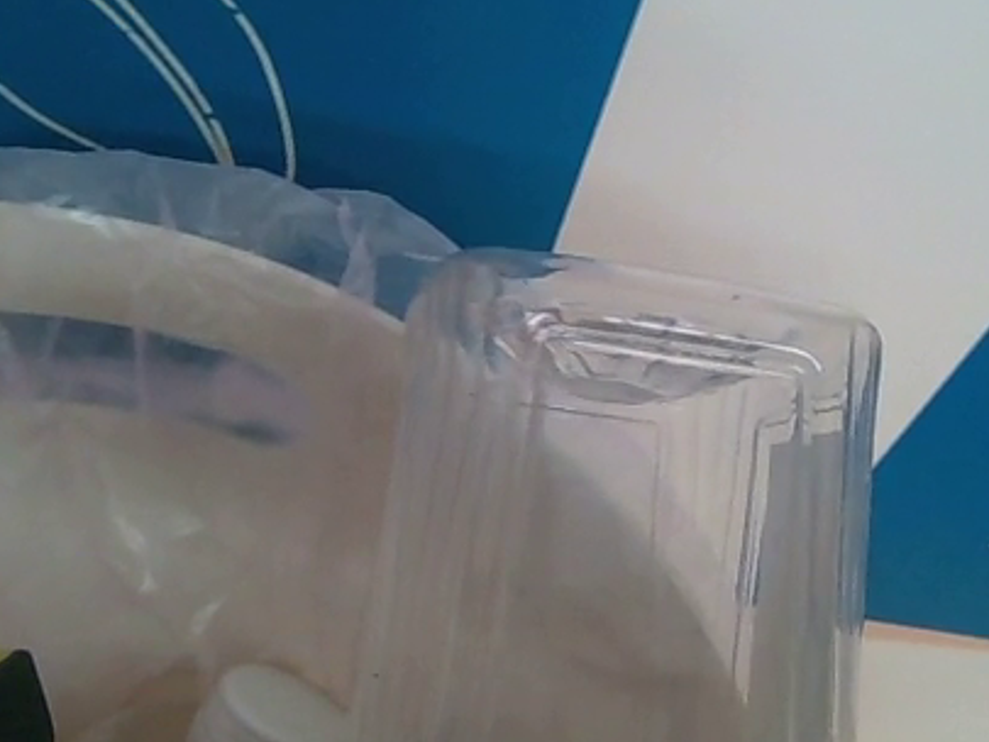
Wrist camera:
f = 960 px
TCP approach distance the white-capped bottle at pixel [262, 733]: 10.4cm.
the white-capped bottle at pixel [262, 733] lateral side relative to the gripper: Left.
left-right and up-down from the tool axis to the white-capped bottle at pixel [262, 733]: Left 6.4cm and down 12.1cm.
